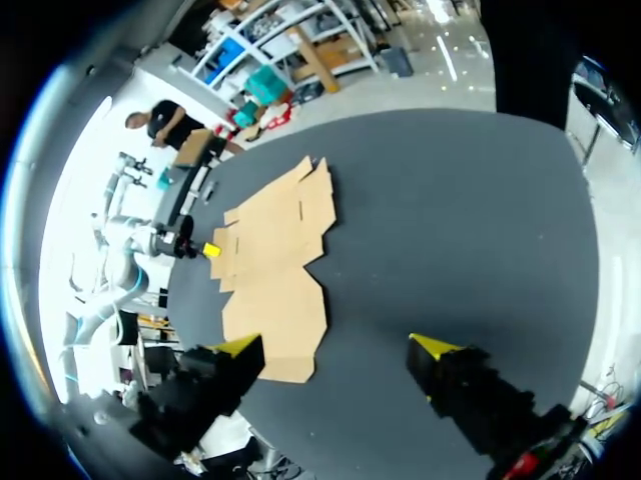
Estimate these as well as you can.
the point at [480, 283] depth (from camera) = 20 cm
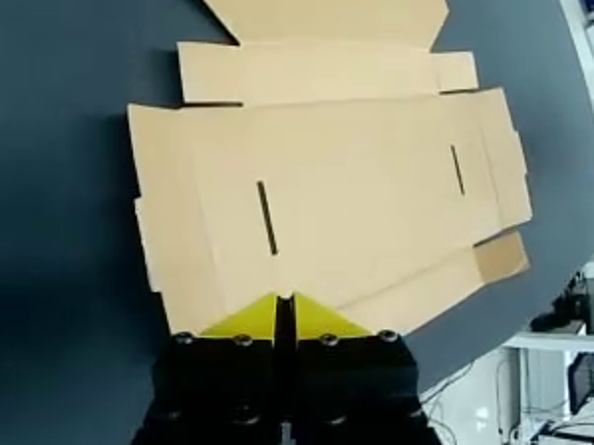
the point at [86, 358] depth (from camera) = 19 cm
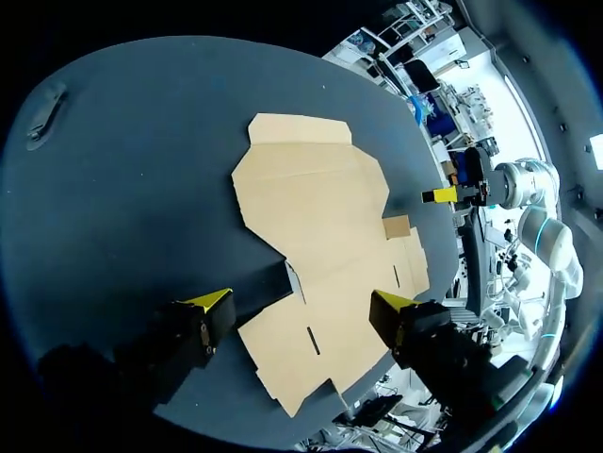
the point at [191, 96] depth (from camera) = 19 cm
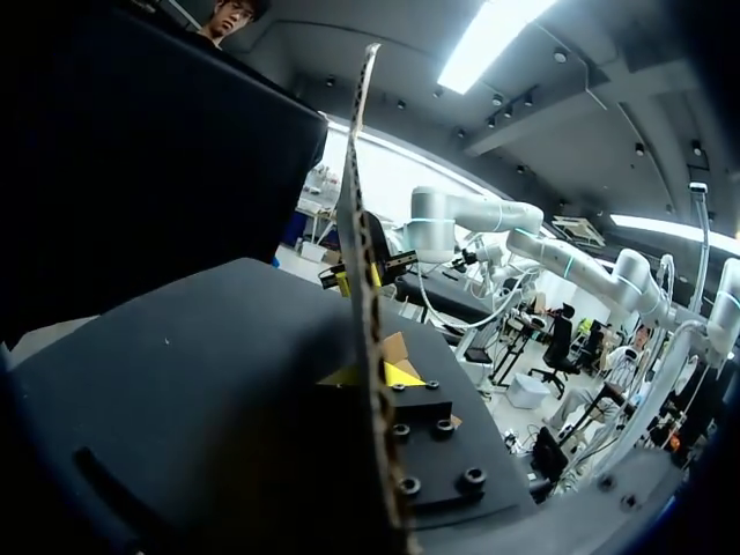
the point at [375, 149] depth (from camera) = 434 cm
